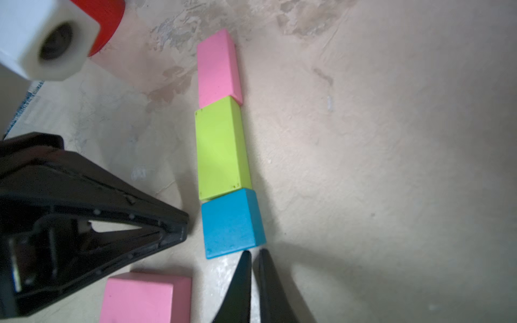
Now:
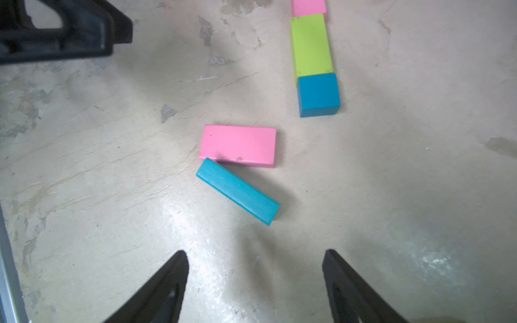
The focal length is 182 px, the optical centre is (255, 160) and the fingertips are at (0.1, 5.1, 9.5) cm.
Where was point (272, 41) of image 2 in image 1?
[188, 136]
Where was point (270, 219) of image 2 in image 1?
out of view
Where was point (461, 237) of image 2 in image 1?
out of view
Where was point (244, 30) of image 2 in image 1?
[164, 127]
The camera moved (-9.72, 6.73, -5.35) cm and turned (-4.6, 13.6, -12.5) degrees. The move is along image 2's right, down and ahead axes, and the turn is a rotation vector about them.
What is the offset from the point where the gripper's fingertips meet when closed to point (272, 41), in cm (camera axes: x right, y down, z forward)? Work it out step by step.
Match in image 1: (188, 136)
Lens distortion: small
With the camera's turn undone = (188, 136) rotated by (4.6, -13.6, 12.5) degrees = (142, 96)
Disparity in x = 142 - 272 = -130 px
Pixels from centre = 142 - 255 = -113 px
Depth = (focal length * move right - pixels from centre * move ahead) / disparity = (182 * (-9.72) - (-113) * (-5.35)) / (-130) = (-1769.04 - 604.55) / (-130) = -2373.59 / (-130) = 18.3 cm
Right of the camera ≈ 1.7 cm
Down from the camera ≈ -11.1 cm
From the fingertips = (right, down, depth) - fingertips = (1.7, -11.1, 18.3) - (0.1, 5.1, 9.5) = (1.6, -16.2, 8.8) cm
Is that point where the fingertips would close? no
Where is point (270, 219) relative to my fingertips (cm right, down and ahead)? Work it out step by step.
Match in image 1: out of view, so can't triangulate
Estimated depth ≈ 12.3 cm
Right of the camera ≈ 1.0 cm
Down from the camera ≈ 3.7 cm
From the fingertips = (right, down, depth) - fingertips = (1.0, 3.7, 12.3) - (0.1, 5.1, 9.5) = (0.9, -1.4, 2.8) cm
Is that point where the fingertips would close? no
